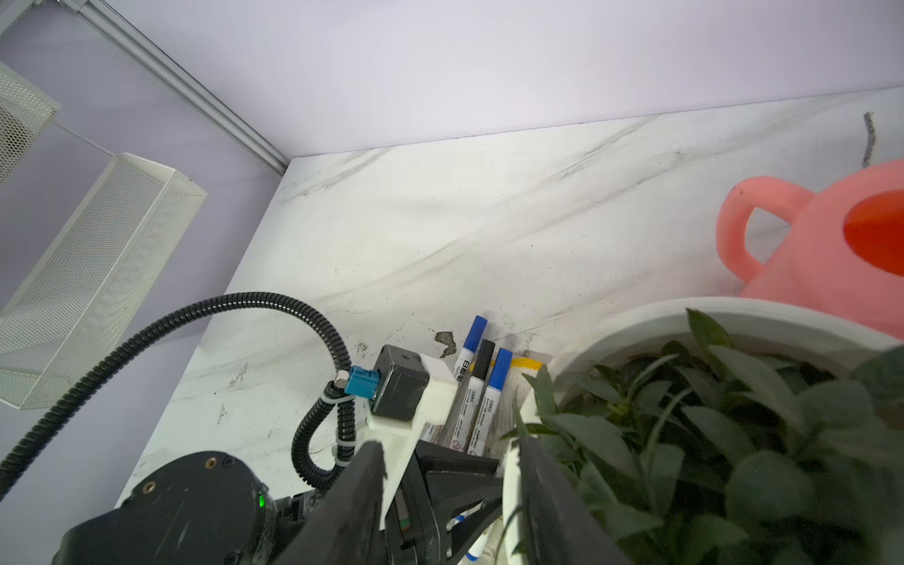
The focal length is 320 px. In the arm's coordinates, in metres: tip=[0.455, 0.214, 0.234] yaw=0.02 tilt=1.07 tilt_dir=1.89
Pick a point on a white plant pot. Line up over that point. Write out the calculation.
White plant pot: pixel (811, 336)
Where the gripper would land: (568, 464)
Offset right in the image: about 0.118 m
Offset up in the image: about 0.035 m
Image right, in the arm's axes = (cos(yaw), sin(yaw)) = (cos(0.02), sin(0.02)) = (1.000, 0.020)
Image up, in the arm's axes = (-sin(yaw), cos(yaw)) = (-0.020, 1.000)
Move = offset right * image right + offset up * image up = 0.118 * (1.000, 0.020) + 0.035 * (-0.020, 1.000) = (0.117, 0.037) m
Target = tip + move = (0.455, 0.214) + (0.117, 0.037) = (0.572, 0.251) m
Distance to move = sqrt(0.117^2 + 0.037^2) = 0.123 m
Lined up to begin with (within 0.02 m)? 0.123 >= 0.02, so no
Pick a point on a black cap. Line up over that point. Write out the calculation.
Black cap: pixel (485, 351)
Where the gripper would land: (568, 464)
Offset right in the image: about -0.054 m
Offset up in the image: about 0.087 m
Image right, in the arm's axes = (cos(yaw), sin(yaw)) = (cos(0.02), sin(0.02)) = (1.000, 0.020)
Image up, in the arm's axes = (-sin(yaw), cos(yaw)) = (-0.020, 1.000)
Move = offset right * image right + offset up * image up = -0.054 * (1.000, 0.020) + 0.087 * (-0.020, 1.000) = (-0.056, 0.086) m
Target = tip + move = (0.455, 0.214) + (-0.056, 0.086) = (0.399, 0.300) m
Distance to move = sqrt((-0.056)^2 + 0.086^2) = 0.103 m
Lined up to begin with (within 0.02 m)? 0.103 >= 0.02, so no
